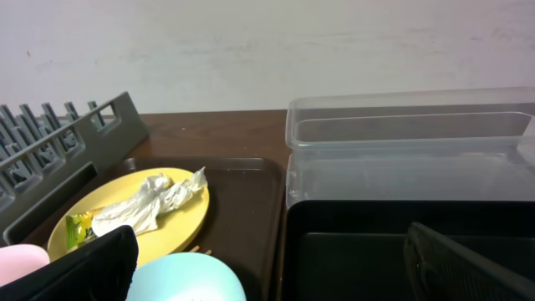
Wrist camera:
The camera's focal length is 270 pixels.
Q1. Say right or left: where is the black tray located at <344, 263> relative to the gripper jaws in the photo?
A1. Right.

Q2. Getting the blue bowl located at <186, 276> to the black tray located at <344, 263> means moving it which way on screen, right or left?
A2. Right.

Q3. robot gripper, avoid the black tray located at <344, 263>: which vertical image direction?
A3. Up.

